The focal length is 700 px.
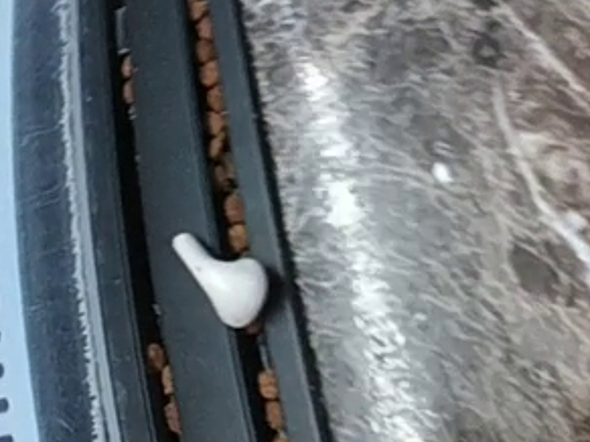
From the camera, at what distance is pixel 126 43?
0.694 ft

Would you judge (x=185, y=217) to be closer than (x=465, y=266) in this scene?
No

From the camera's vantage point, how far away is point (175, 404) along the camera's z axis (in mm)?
179

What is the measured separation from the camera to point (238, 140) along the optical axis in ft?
0.611

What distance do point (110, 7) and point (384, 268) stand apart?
0.132 metres

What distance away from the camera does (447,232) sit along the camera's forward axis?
157mm

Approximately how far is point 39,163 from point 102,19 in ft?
0.170

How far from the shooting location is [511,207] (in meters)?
0.152

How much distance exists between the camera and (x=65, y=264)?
198 millimetres

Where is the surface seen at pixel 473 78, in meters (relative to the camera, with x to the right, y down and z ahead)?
(0.043, -0.035, 0.162)

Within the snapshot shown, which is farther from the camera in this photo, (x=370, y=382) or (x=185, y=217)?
(x=185, y=217)

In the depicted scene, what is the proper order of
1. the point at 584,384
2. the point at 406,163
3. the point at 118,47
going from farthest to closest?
the point at 118,47 → the point at 406,163 → the point at 584,384

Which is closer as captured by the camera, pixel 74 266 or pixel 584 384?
pixel 584 384

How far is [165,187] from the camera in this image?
193 mm

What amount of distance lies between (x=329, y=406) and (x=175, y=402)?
0.044 metres

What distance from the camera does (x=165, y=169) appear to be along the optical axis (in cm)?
19.4

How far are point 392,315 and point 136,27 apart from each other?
0.400 ft

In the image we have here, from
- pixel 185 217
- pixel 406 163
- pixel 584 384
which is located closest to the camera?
pixel 584 384

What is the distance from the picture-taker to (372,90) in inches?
6.80

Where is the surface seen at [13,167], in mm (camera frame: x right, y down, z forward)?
(-93, -17, 217)

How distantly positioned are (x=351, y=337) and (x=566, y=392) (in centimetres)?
5.1

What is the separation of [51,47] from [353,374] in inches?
5.78

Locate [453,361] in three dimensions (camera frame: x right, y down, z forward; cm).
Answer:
(3.5, 3.2, 15.1)
